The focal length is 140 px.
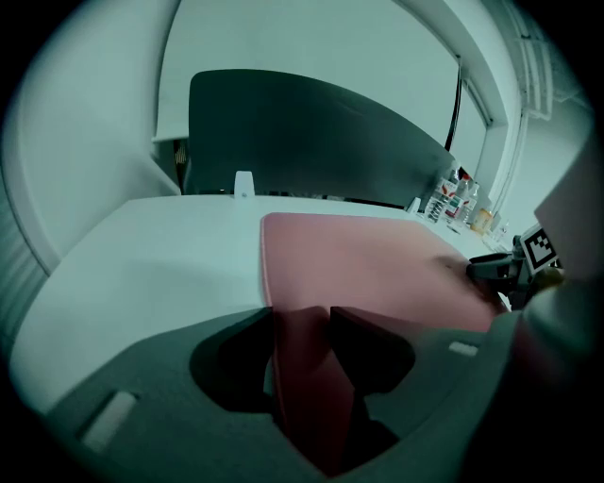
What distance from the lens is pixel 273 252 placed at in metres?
0.17

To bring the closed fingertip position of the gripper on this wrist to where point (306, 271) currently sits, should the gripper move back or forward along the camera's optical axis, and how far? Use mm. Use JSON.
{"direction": "forward", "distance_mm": 41}

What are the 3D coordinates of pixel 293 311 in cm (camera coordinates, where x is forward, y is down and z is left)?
(11.2, 6.1, 0.7)

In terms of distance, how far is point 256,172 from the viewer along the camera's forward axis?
27.3 cm

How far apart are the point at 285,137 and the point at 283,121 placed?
0.03 metres

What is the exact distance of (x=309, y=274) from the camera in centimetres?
14.9

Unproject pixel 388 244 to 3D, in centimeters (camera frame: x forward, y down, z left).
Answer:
(22.1, 0.9, -14.6)

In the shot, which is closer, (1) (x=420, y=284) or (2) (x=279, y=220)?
(1) (x=420, y=284)

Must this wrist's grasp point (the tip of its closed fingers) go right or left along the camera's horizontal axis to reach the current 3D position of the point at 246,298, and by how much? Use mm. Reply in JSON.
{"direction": "left", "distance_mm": 57}

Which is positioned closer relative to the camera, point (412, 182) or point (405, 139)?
point (405, 139)

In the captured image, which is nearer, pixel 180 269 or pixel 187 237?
pixel 180 269

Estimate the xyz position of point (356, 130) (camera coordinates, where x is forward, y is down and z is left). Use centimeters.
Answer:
(25.2, -23.4, -11.5)

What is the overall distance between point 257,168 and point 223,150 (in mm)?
77

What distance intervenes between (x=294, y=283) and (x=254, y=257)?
0.06 metres

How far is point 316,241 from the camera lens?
19.9 centimetres

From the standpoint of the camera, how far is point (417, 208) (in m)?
0.42

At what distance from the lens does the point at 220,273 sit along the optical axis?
0.434 ft

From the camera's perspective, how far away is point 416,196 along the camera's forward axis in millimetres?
401

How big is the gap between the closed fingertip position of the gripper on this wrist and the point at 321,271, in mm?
49

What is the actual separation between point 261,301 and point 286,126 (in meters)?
0.29

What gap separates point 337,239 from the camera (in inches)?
8.28

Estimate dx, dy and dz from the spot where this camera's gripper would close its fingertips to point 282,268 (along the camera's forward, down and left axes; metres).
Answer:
(0.040, -0.022, 0.029)

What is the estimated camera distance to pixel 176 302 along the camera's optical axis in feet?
0.32

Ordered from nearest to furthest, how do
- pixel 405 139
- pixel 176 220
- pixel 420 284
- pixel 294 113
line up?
pixel 420 284 → pixel 176 220 → pixel 294 113 → pixel 405 139

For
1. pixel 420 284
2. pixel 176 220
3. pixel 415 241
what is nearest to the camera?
pixel 420 284

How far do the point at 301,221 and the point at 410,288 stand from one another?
18.7 centimetres

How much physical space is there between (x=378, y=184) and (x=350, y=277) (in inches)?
12.42
